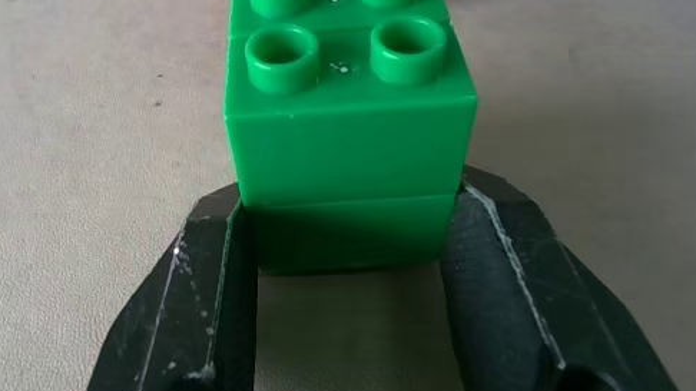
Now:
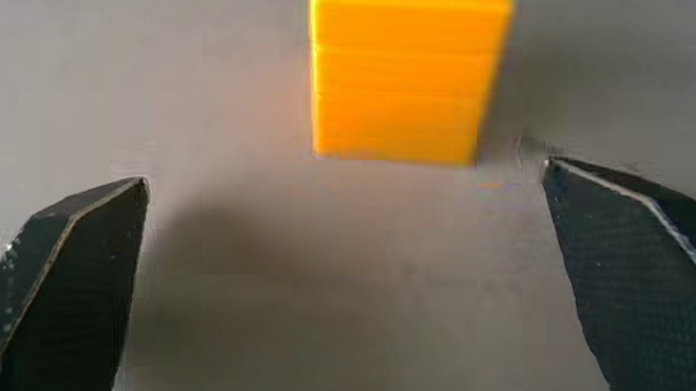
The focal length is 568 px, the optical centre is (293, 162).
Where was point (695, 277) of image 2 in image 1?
on the gripper
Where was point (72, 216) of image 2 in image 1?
on the gripper
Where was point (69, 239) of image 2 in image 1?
on the gripper
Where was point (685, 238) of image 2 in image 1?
on the gripper
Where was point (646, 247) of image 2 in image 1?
on the gripper
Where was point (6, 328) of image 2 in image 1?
on the gripper
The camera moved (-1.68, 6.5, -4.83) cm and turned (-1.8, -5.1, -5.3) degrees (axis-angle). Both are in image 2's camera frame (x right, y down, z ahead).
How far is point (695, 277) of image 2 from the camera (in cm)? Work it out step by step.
In image 1: it moves with the camera, so can't triangulate
Depth ≈ 6.3 cm
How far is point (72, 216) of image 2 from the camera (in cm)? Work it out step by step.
In image 1: it moves with the camera, so can't triangulate
Depth ≈ 7.2 cm
